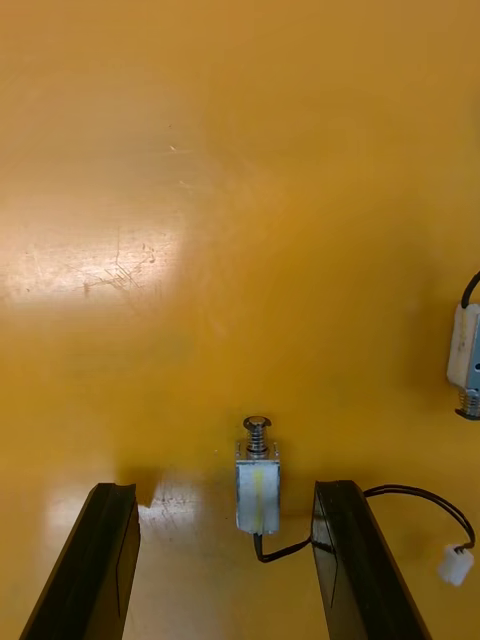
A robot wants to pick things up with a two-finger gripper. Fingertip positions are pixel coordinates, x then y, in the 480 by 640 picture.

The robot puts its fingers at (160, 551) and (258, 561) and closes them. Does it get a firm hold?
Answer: No

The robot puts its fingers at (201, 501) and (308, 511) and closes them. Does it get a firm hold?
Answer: Yes

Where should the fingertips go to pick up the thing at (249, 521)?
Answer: [[195, 464], [319, 469]]

